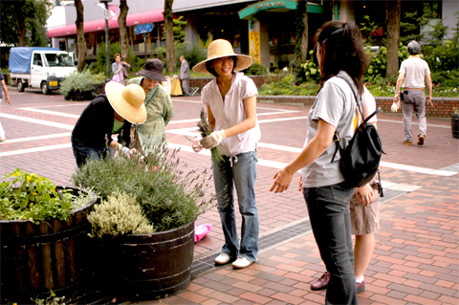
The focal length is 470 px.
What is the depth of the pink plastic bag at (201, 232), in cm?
469.1
